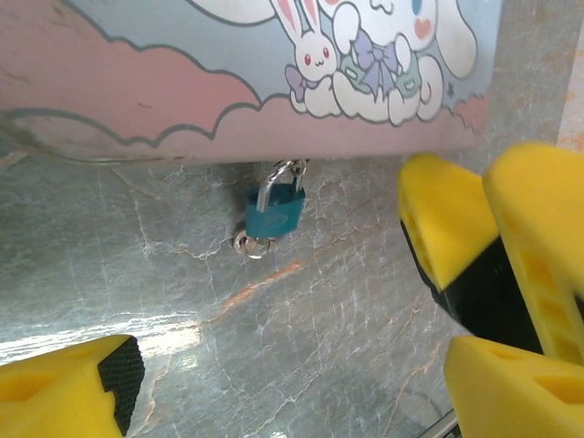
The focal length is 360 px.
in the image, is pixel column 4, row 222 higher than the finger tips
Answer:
yes
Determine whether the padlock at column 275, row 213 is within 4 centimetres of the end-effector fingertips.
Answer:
no
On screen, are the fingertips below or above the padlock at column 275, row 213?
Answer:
below
